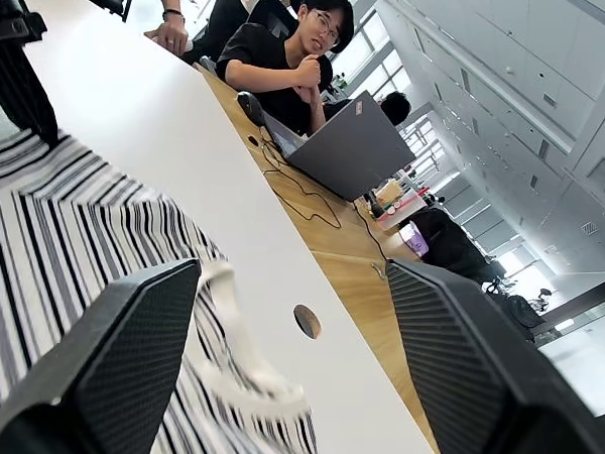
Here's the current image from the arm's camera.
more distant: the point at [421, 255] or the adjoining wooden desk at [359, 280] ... the point at [421, 255]
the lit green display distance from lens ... not in view
